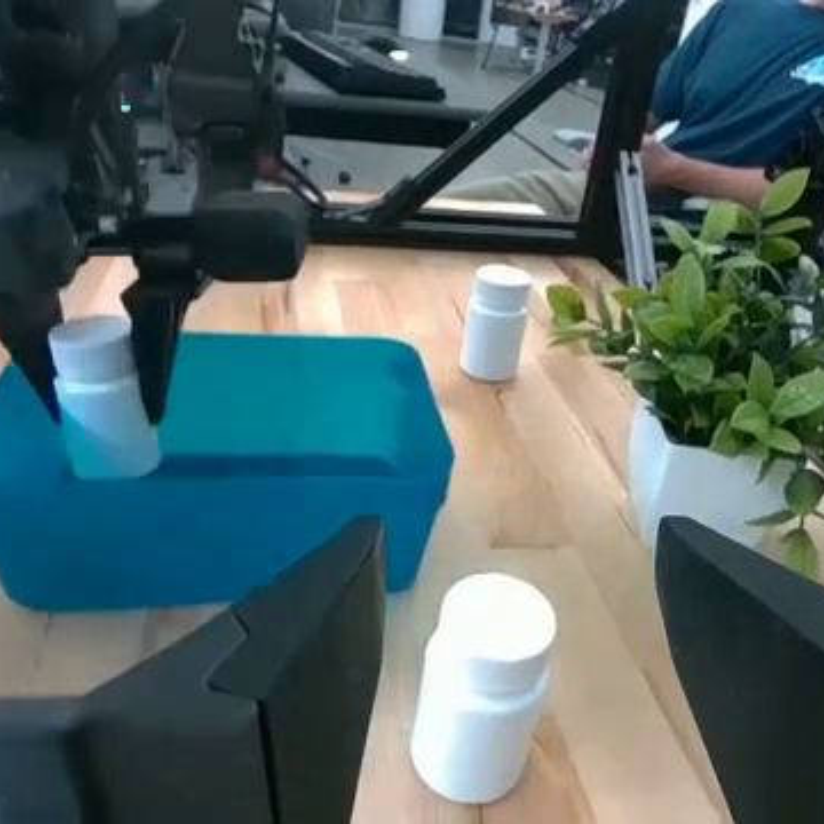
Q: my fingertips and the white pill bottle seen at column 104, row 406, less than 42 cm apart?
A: yes
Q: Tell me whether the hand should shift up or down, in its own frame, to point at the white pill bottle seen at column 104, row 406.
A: down
